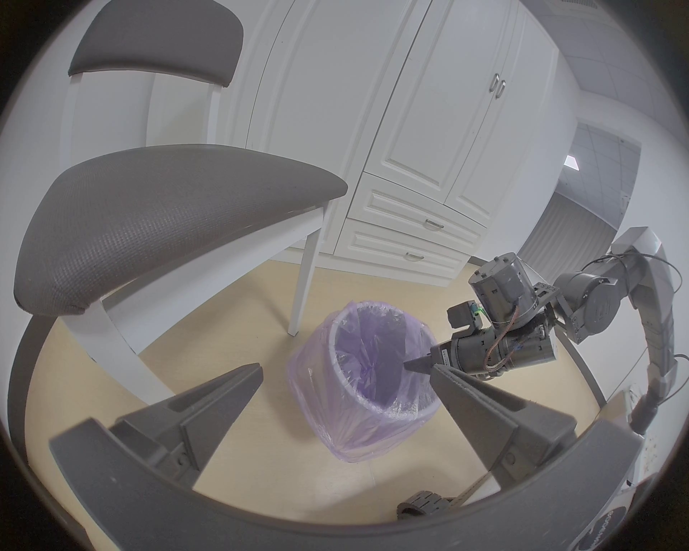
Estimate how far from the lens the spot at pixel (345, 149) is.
approximately 54.3 centimetres
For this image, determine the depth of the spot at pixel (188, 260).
approximately 10.8 centimetres
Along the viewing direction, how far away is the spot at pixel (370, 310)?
approximately 36.9 centimetres
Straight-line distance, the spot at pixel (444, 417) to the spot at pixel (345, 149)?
approximately 90.6 centimetres
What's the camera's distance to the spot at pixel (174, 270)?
approximately 9.6 centimetres
